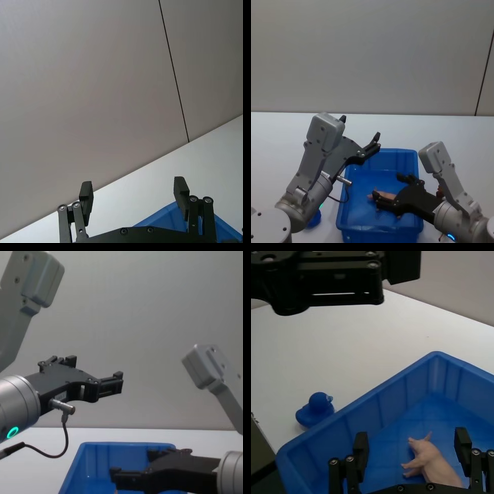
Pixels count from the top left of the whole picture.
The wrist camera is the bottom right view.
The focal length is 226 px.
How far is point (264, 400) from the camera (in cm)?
36.8
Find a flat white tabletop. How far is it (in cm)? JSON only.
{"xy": [338, 356], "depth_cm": 45.6}
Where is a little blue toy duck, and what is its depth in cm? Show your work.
Location: (315, 409)
Edge pixels: (297, 420), (332, 397)
Size in the image = sqrt((332 - 297)^2 + (420 - 397)^2) = 42 px
Actual size: about 5.6 cm
Depth = focal length * actual size / size in the image = 226 * 5.6 / 42 = 30.1 cm
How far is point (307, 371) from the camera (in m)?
0.42
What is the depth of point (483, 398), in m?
0.30
